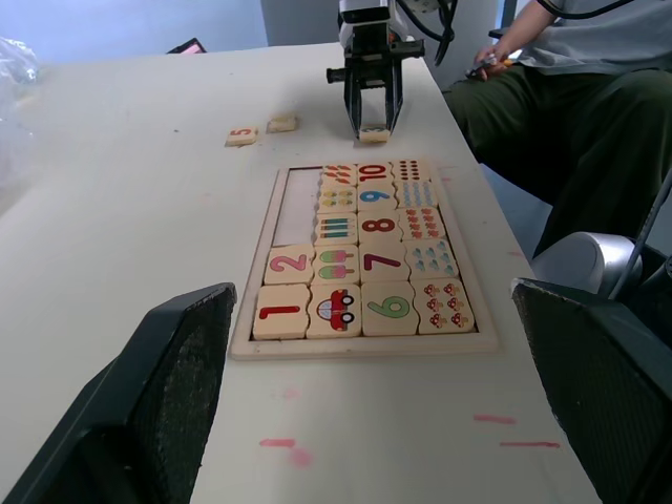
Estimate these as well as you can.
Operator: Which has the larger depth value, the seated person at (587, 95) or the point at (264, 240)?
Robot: the seated person at (587, 95)
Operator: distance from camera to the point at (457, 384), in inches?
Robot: about 7.2 in
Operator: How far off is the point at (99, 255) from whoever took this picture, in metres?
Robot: about 0.278 m
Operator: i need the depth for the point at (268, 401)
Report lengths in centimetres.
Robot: about 18.4 cm
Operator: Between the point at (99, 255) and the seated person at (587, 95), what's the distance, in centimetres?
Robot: about 103.6 cm
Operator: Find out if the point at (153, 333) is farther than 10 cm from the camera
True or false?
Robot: false
